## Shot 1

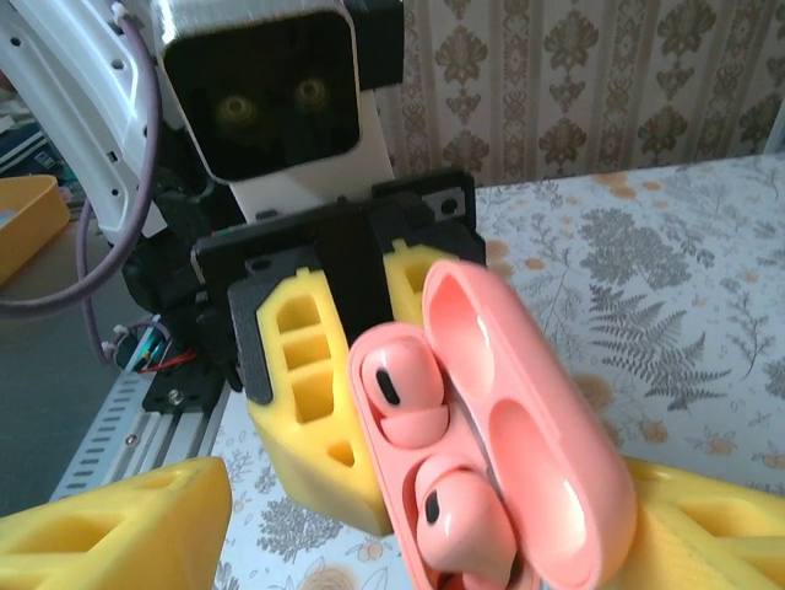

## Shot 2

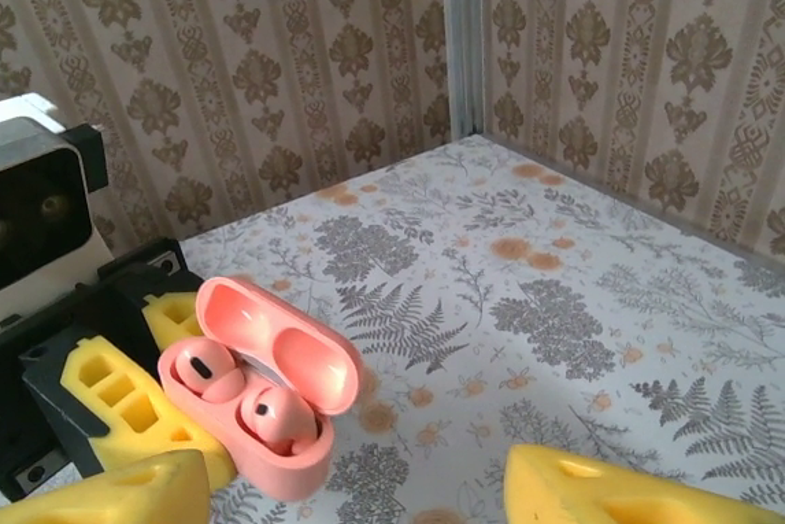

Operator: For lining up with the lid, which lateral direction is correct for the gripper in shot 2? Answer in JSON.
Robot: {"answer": "left"}
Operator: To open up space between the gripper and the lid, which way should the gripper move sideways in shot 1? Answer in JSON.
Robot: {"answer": "left"}
